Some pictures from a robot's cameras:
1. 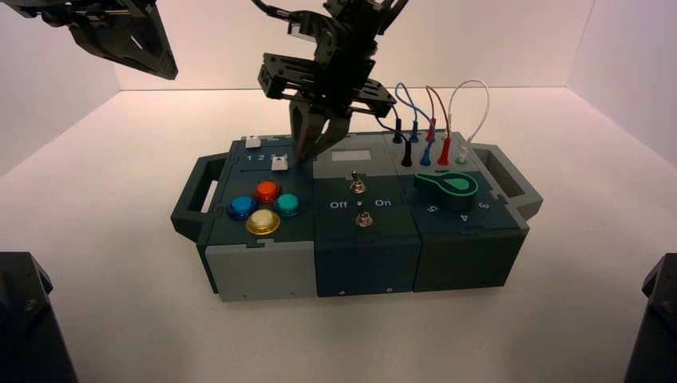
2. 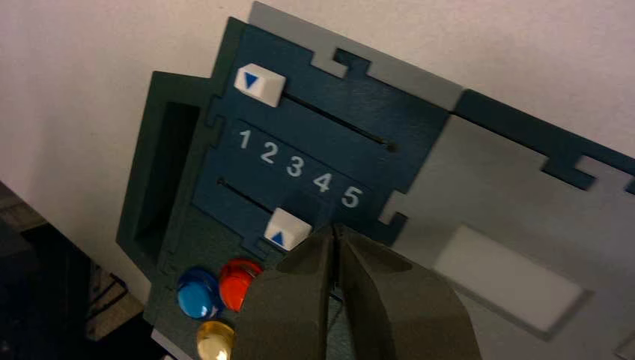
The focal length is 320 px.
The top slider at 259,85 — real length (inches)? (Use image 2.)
0.8 in.
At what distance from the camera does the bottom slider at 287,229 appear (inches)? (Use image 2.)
5.6 in.
